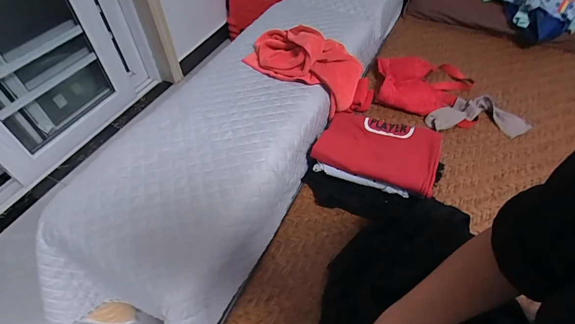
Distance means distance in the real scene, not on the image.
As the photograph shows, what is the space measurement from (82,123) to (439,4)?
152.7 cm

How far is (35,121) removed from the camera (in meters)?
1.23

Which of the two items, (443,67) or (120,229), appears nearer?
(120,229)

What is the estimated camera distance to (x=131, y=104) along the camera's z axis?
1.56m

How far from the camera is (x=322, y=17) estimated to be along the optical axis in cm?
92.6

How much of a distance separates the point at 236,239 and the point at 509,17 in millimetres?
1197

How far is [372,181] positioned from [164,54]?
130.8 centimetres

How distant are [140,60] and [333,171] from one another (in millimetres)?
1280

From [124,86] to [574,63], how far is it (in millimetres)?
1740

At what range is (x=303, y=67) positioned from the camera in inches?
27.74

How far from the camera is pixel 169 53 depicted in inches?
61.64

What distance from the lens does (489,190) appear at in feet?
2.39

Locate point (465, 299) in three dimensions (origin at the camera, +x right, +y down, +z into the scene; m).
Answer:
(0.208, 0.160, 0.378)

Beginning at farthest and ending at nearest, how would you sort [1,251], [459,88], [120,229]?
[1,251] > [459,88] > [120,229]

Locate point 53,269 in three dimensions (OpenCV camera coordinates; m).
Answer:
(-0.403, 0.186, 0.558)

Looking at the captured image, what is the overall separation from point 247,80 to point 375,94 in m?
0.38

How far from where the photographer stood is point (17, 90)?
1.14m

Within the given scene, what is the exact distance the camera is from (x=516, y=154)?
0.79 metres

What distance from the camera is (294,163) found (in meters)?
0.64

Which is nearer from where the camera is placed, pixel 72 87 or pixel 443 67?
pixel 443 67

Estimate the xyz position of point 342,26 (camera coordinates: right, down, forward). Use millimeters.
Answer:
(156, -381, 912)

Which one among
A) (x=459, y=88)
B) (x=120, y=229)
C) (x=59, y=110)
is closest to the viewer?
(x=120, y=229)

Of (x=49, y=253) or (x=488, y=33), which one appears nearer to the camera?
(x=49, y=253)
